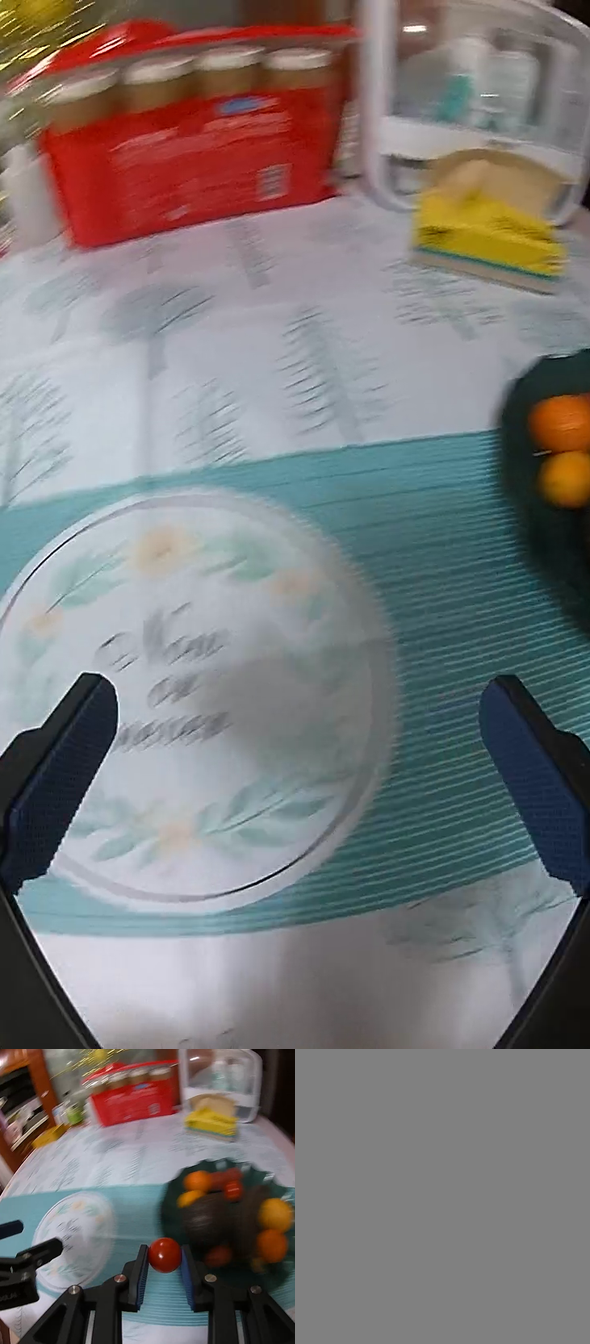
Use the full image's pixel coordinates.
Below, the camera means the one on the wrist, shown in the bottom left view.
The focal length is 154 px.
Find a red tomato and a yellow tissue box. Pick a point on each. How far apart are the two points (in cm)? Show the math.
Red tomato: at (165, 1255), depth: about 10.9 cm
Yellow tissue box: at (211, 1122), depth: about 33.1 cm
Offset in the image plane: about 28.0 cm
Depth offset = 33.1 - 10.9 = 22.2 cm
Distance = sqrt(offset in the image plane^2 + depth offset^2) = sqrt(28.0^2 + 22.2^2) = 35.7 cm
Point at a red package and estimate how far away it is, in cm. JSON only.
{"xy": [133, 1102], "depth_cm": 42.0}
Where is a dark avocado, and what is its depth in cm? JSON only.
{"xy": [202, 1219], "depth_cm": 17.0}
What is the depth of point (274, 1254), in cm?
14.9
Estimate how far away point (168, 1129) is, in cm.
41.6
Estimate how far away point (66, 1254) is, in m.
0.214
